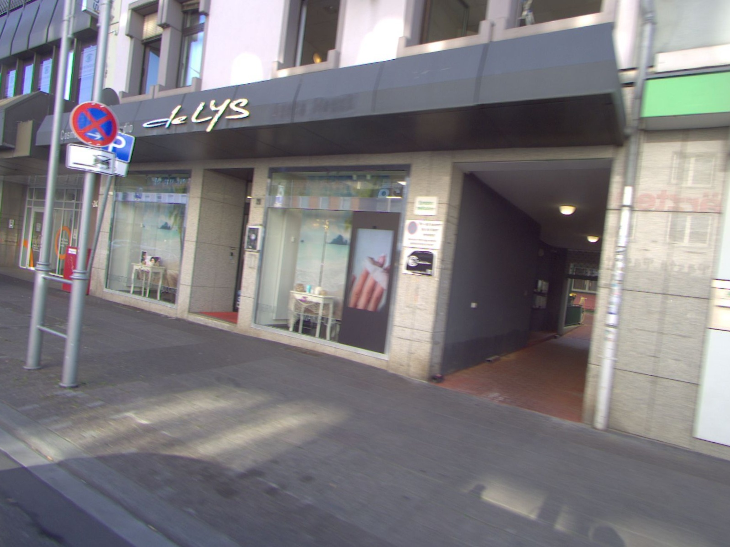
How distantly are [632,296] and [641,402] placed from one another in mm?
1117

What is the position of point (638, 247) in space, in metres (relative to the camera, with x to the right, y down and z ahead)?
(3.05, -0.28, 4.86)

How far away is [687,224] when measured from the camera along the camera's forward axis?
462 cm

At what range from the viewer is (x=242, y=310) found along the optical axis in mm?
8350

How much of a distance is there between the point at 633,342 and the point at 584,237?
7.85 meters

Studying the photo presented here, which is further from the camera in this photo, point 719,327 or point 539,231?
point 539,231

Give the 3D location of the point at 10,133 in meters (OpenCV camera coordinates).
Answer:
(-8.09, -3.06, 10.83)

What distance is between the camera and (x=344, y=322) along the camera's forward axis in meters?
7.04

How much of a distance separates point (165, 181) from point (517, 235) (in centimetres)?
815

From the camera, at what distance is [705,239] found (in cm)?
452

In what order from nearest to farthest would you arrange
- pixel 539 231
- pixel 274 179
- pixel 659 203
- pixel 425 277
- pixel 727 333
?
pixel 727 333
pixel 659 203
pixel 425 277
pixel 274 179
pixel 539 231

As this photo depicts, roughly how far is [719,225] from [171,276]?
10149 millimetres

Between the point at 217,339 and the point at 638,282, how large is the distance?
6.39 metres

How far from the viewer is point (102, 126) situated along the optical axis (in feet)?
15.2

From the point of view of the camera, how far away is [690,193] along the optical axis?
4.65 meters

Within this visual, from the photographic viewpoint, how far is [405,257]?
6492 mm

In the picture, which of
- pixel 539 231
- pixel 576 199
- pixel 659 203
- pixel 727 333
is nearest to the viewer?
pixel 727 333

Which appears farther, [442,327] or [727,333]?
[442,327]

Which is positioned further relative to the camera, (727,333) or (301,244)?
(301,244)

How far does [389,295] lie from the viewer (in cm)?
663

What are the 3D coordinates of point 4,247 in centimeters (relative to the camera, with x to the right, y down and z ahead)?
(-1309, -91, 1717)

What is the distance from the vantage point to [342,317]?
703cm

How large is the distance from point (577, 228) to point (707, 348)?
6440mm
